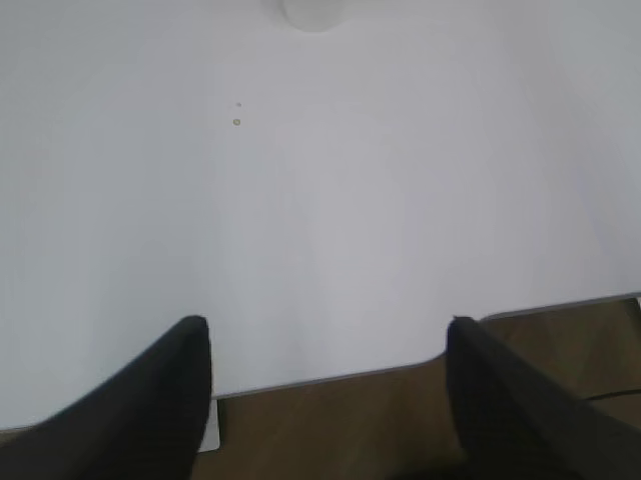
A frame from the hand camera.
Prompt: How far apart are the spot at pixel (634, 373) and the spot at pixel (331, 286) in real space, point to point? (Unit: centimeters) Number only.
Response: 100.2

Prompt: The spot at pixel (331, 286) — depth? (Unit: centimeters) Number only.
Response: 34.7

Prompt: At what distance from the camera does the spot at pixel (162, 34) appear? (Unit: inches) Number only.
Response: 17.4

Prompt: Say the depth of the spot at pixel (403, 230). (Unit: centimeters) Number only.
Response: 36.8

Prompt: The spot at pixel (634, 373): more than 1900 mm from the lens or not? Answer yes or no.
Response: no

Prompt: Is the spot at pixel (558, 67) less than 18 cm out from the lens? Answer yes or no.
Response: no

